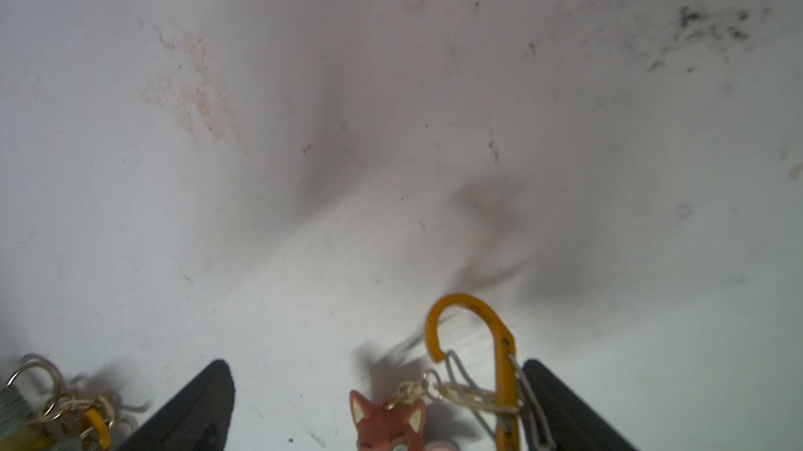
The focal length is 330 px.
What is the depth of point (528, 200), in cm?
10.7
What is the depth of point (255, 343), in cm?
14.7
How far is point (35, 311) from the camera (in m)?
0.18
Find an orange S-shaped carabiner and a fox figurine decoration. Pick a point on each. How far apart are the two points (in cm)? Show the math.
Orange S-shaped carabiner: pixel (506, 383), depth ≈ 10.7 cm
Fox figurine decoration: pixel (390, 425), depth ≈ 11.4 cm
Gap in the image plane ≈ 4.2 cm
Depth gap = 11.4 - 10.7 = 0.7 cm
Distance = sqrt(gap in the image plane^2 + depth gap^2) = sqrt(4.2^2 + 0.7^2) = 4.3 cm
